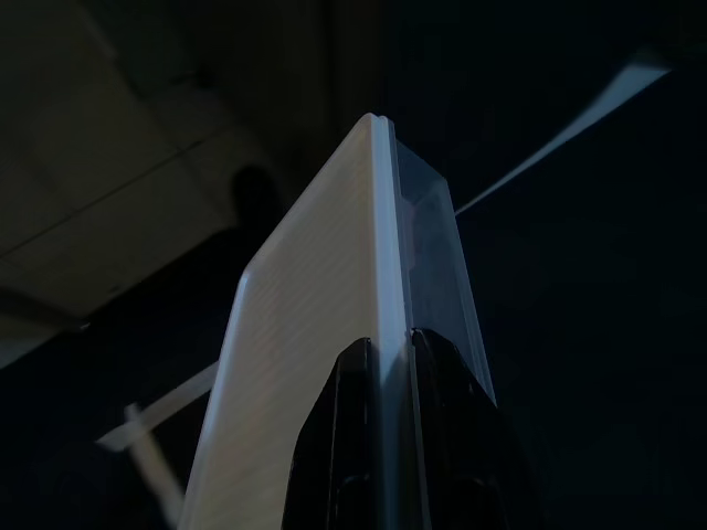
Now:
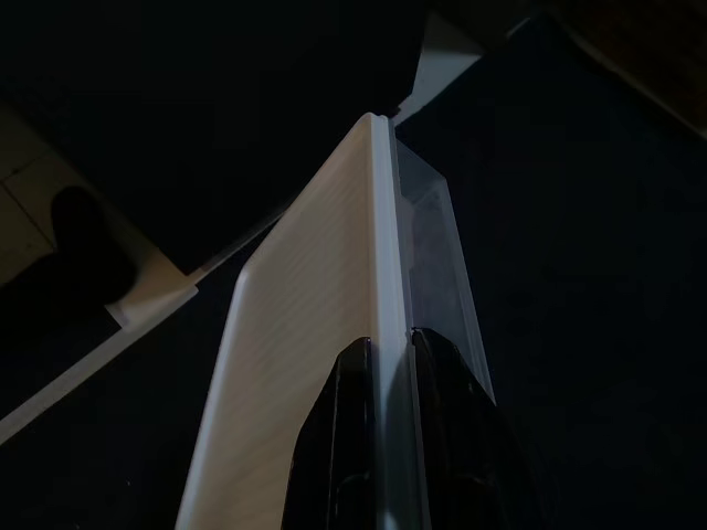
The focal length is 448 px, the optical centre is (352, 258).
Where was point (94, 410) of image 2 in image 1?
hidden
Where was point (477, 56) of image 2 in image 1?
[660, 71]
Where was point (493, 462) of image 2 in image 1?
on the gripper
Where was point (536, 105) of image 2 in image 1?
out of view
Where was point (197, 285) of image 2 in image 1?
hidden
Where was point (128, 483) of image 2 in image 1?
hidden
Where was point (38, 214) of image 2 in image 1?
[214, 189]
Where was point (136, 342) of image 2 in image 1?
hidden
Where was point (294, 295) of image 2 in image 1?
moved
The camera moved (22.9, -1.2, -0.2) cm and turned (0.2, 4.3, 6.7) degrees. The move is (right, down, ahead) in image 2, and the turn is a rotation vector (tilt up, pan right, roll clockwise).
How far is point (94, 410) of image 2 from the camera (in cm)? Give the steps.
Same point in image 1: hidden, so can't triangulate
Depth by eye ≈ 66.7 cm
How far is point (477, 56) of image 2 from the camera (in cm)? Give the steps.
Same point in image 1: (660, 71)
Lens distortion: small
With the camera's turn undone = (660, 71) rotated by (-0.2, -4.3, -6.7) degrees = (590, 50)
Shift in x = 590 - 477 = 113 px
Pixels from centre = 590 - 352 = 238 px
Depth = (focal length · move right - pixels from centre · move ahead) / shift = (448 · 22.9 - 238 · (-0.2)) / 113 = (10259.2 - (-47.6)) / 113 = 10306.8 / 113 = 91.2 cm
